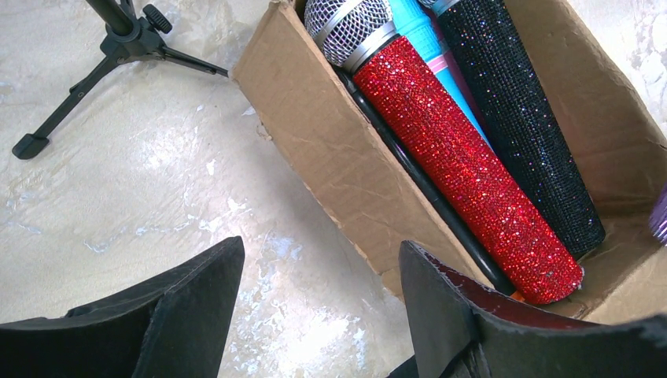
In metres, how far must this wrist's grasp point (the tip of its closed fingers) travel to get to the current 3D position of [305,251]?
0.153

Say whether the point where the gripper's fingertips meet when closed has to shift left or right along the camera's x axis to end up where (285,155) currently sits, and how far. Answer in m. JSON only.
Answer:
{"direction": "left", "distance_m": 0.025}

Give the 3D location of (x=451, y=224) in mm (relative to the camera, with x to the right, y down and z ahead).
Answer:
(70, 21, 208)

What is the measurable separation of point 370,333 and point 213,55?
281mm

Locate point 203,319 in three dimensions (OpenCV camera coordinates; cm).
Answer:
(-4.1, 3.9, 10.2)

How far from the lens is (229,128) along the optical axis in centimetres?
29.3

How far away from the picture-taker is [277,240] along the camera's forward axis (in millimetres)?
293

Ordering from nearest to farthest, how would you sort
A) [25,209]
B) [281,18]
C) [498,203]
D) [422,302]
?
1. [422,302]
2. [281,18]
3. [498,203]
4. [25,209]

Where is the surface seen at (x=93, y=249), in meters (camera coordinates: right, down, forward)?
(-0.195, 0.047, 0.269)

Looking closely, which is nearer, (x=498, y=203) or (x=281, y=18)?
(x=281, y=18)

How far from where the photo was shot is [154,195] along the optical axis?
27.9cm

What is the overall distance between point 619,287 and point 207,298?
0.721 ft

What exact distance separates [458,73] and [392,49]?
6.7 cm

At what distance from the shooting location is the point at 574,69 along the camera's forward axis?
214mm

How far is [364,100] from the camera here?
200 mm

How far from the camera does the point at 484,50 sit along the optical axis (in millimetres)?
209

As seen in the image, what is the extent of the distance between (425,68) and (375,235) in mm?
101

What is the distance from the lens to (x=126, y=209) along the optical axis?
274 mm

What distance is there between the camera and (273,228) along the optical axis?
0.963ft

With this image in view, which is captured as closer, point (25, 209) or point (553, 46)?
point (553, 46)

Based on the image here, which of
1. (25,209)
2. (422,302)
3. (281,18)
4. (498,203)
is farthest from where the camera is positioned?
(25,209)

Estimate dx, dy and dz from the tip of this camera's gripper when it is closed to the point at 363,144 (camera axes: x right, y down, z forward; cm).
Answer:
(2.1, -4.8, 2.9)

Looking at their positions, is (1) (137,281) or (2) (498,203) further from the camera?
(1) (137,281)

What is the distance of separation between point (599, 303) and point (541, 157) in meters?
0.091

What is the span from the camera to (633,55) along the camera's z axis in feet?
1.217

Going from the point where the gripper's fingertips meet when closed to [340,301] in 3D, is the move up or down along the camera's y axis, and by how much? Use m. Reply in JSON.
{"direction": "down", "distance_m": 0.073}

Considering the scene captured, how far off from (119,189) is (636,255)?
1.205ft
